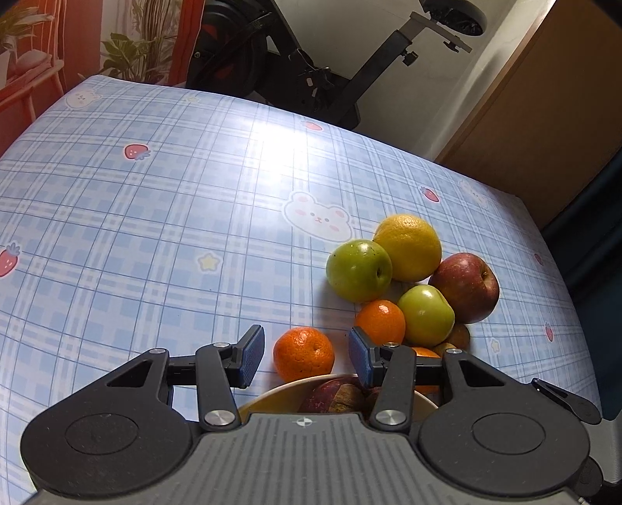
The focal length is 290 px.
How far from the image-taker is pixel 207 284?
19.2cm

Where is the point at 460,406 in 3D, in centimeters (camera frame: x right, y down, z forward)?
(3.9, 3.6, 5.9)

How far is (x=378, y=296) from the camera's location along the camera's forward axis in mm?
198

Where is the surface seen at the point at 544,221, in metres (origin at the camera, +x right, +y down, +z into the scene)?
(0.585, -0.106, 0.530)

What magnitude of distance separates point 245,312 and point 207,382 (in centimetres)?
11.4

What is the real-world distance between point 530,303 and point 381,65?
776 millimetres

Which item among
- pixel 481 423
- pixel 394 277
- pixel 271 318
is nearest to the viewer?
pixel 481 423

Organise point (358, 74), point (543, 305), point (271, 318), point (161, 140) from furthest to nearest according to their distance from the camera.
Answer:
point (358, 74) > point (543, 305) > point (161, 140) > point (271, 318)

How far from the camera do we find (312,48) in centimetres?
98.0

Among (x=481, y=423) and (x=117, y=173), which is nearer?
(x=481, y=423)

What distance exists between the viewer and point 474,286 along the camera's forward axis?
0.202m

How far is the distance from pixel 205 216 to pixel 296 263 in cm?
8.2

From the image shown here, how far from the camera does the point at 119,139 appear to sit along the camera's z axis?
0.773 ft

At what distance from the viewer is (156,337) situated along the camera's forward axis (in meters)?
0.160

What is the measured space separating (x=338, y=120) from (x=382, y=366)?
0.968 m

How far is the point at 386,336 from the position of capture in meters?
0.181

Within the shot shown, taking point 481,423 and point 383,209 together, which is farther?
point 383,209

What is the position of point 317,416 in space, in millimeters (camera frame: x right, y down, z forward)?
(3, 36, 62)

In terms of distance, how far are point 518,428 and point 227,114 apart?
37.4cm

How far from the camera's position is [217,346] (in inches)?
4.03

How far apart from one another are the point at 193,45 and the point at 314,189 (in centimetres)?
91.4

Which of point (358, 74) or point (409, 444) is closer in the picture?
point (409, 444)

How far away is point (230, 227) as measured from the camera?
0.224 meters
